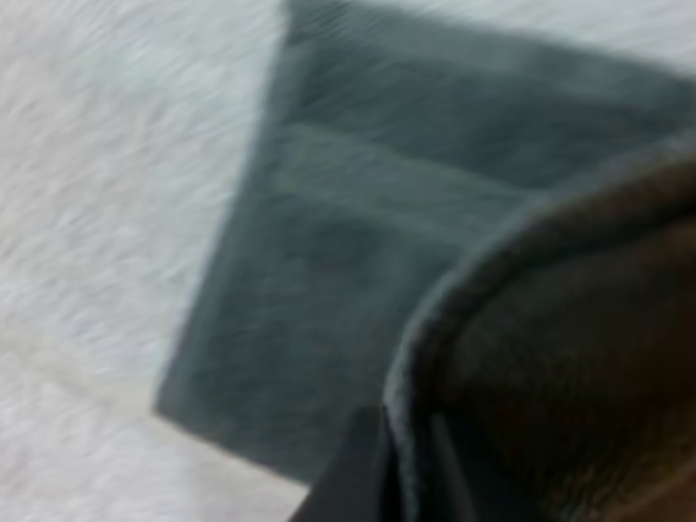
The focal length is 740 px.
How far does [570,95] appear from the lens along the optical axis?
228 millimetres

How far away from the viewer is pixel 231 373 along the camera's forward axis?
0.806 ft

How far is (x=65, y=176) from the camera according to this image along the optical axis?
266mm

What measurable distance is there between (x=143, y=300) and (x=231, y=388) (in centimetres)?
4.4

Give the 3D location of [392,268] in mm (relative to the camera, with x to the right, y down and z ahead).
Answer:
(14, 2, 237)

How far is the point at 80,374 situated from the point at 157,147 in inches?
3.25

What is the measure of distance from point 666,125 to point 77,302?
0.200 m

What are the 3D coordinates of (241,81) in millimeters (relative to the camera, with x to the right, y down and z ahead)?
(-36, -61, 253)

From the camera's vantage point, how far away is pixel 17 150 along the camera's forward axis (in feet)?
0.888

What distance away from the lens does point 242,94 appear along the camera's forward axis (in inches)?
9.94

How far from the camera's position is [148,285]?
25.6 centimetres

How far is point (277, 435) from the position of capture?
24.2 cm

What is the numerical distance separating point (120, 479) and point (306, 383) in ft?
0.242

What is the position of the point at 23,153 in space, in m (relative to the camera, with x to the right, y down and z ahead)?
(-0.115, -0.038, 0.270)

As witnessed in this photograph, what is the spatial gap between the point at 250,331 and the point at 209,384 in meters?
0.022

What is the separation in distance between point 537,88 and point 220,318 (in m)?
0.126

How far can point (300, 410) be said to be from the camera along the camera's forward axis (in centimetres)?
24.0

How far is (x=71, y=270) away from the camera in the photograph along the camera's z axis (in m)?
0.263
